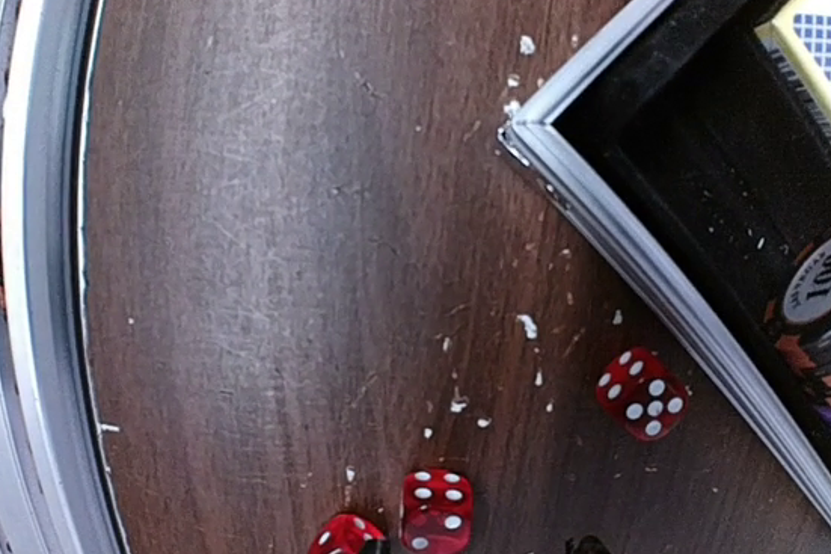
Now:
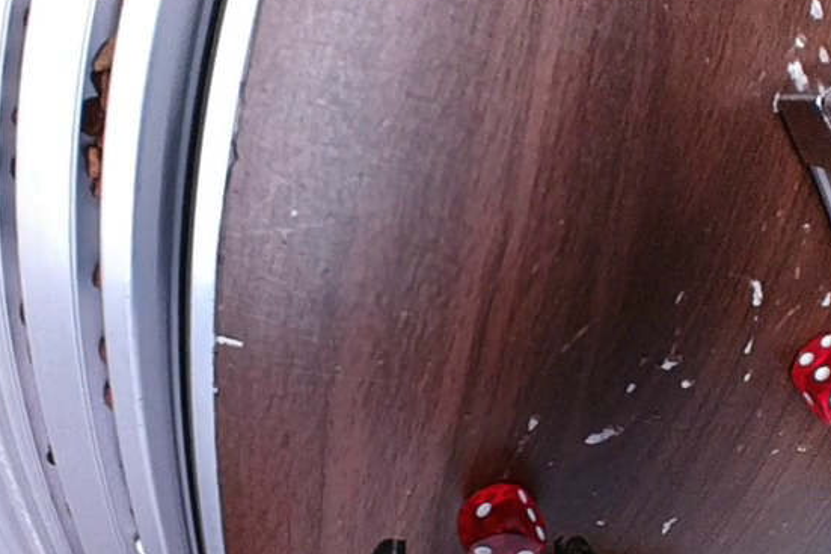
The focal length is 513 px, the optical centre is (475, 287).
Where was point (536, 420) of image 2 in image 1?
[352, 471]
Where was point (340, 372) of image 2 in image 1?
[189, 444]
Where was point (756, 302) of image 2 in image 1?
[531, 335]
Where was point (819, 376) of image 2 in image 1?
[612, 394]
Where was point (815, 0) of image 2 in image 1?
[524, 37]
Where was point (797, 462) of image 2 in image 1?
[651, 483]
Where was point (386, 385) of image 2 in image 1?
[225, 452]
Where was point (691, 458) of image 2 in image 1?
[520, 492]
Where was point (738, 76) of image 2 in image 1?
[450, 133]
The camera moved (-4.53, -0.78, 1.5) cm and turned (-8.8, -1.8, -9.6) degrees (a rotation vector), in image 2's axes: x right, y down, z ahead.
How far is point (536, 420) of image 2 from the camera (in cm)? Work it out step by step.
Match in image 1: (352, 471)
Lens distortion: too large to triangulate
Estimated depth ~ 10.9 cm
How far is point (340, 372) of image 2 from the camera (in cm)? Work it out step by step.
Match in image 1: (189, 444)
Lens distortion: too large to triangulate
Estimated depth ~ 10.4 cm
